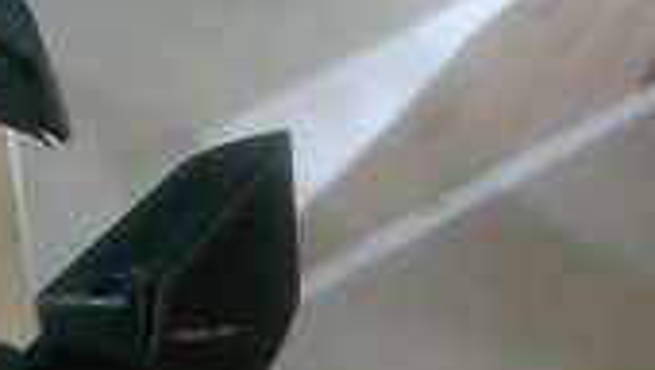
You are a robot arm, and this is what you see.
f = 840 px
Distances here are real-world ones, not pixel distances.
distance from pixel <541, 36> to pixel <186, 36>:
14.7 cm.
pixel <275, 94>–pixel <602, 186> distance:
24.0 cm.
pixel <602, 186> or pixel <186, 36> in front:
Pixel <602, 186>.
